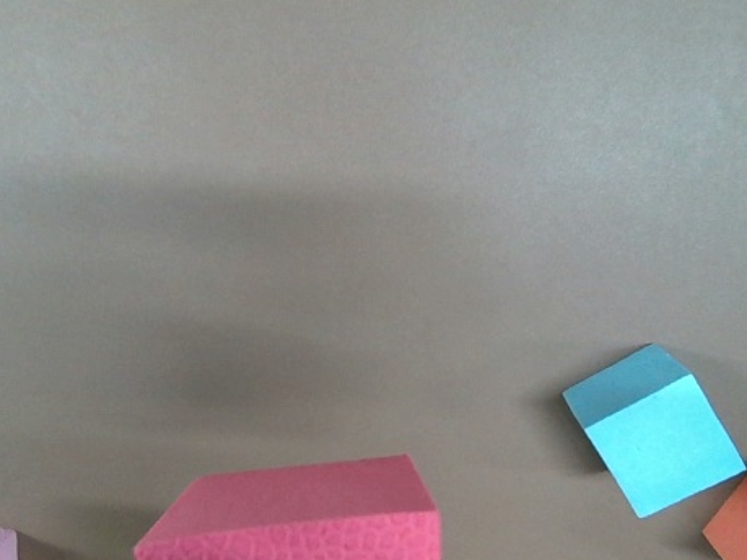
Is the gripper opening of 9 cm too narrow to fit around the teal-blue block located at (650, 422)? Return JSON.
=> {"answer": false}
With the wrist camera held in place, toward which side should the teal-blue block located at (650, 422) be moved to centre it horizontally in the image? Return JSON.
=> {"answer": "left"}
